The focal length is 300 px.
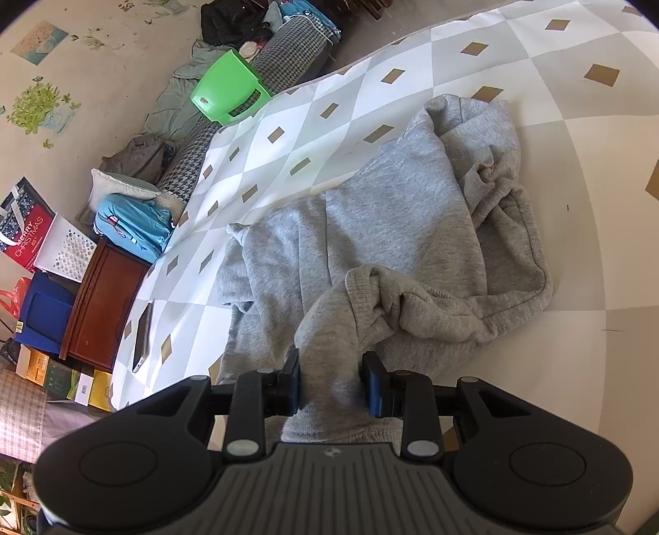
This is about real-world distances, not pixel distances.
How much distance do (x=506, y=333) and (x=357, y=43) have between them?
2.012 m

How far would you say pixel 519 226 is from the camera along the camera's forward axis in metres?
0.186

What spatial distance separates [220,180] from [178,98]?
40.69 inches

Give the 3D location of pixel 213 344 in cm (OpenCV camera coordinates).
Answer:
(-17.8, 8.8, 43.3)

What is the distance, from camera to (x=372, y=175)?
0.938 ft

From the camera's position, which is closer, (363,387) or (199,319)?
(363,387)

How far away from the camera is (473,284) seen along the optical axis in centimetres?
18.4

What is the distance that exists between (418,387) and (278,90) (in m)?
1.444

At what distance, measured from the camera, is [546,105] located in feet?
0.722

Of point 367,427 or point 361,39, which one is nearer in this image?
point 367,427

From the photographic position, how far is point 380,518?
39 millimetres

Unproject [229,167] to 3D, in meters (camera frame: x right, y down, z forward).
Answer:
(-0.287, -0.332, 0.785)

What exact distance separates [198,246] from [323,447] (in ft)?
2.214

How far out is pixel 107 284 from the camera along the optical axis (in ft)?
3.088

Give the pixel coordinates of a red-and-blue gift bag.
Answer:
[23, 224]

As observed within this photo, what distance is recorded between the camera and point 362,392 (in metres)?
0.122

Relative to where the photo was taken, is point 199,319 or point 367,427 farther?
point 199,319

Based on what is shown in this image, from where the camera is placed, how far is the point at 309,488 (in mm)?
47
